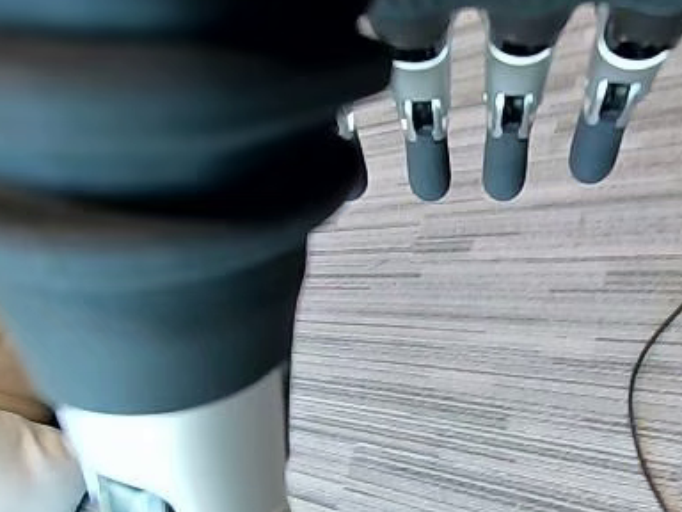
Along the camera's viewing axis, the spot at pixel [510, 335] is 28.4 inches out.
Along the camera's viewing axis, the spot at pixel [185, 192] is 2.1 inches out.
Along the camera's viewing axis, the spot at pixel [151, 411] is 2.6 inches out.
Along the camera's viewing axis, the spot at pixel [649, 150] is 27.9 inches out.
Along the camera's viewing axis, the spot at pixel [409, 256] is 35.0 inches out.
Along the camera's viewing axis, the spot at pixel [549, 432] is 24.9 inches out.
